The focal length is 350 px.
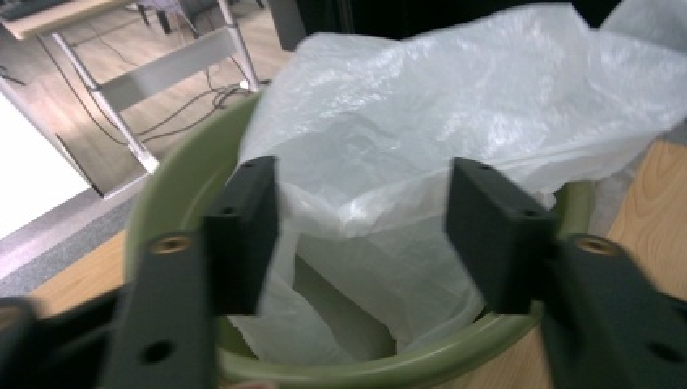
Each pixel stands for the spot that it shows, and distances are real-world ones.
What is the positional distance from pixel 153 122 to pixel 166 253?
7.459ft

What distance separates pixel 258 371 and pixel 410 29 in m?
1.614

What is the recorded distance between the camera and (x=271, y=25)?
2895 millimetres

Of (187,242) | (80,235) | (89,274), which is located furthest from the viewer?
(80,235)

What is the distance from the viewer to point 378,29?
5.133 ft

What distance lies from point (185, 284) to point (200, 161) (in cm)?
17.7

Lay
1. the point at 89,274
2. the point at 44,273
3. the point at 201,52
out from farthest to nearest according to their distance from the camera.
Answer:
the point at 201,52, the point at 44,273, the point at 89,274

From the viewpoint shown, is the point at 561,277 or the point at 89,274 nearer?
the point at 561,277

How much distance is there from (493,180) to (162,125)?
2.197 metres

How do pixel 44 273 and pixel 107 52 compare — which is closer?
pixel 44 273

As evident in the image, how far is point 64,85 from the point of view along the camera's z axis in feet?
8.937

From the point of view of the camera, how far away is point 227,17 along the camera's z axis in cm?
177.9

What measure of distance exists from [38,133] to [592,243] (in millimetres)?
1804

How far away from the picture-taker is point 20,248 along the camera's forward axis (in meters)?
1.440

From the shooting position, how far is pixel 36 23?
3.565 feet

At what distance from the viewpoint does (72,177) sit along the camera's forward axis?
1.504 metres

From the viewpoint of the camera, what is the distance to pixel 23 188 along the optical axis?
54.60 inches

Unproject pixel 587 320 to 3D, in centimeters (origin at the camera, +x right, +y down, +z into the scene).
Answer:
(3.9, 2.0, 5.5)

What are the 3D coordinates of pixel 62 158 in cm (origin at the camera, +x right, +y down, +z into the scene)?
(-116.6, -14.9, 145.0)

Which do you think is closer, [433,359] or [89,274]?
[433,359]

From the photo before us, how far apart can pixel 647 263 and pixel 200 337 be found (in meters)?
0.397

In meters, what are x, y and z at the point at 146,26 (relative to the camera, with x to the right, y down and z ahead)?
(-1.956, -1.676, 3.487)

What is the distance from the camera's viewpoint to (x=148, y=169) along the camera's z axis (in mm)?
1641
